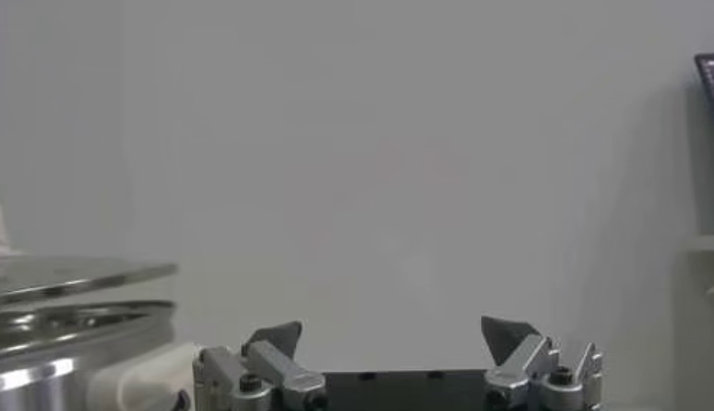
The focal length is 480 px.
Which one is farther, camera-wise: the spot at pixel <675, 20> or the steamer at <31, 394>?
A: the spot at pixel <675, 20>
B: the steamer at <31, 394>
A
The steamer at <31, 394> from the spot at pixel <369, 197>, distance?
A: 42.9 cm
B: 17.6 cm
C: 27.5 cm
A
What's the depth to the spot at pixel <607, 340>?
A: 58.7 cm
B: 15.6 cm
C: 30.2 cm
A
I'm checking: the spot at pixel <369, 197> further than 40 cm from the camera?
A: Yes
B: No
A
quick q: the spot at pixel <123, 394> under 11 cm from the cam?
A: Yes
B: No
B
